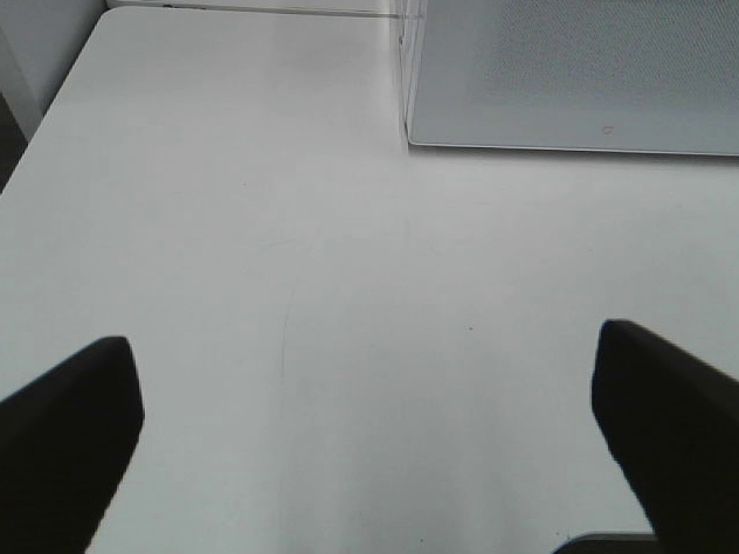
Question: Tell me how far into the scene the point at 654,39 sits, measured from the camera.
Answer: Around 444 millimeters.

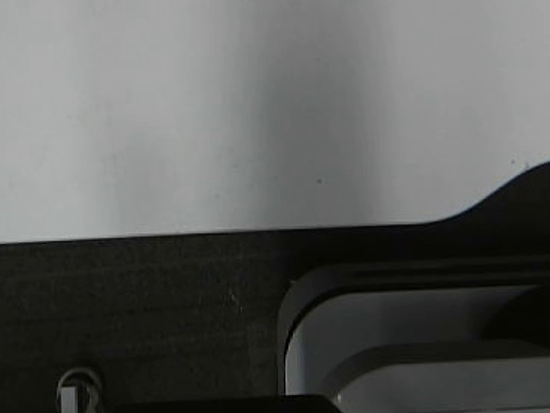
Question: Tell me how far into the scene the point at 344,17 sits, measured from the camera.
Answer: Around 284 millimeters.

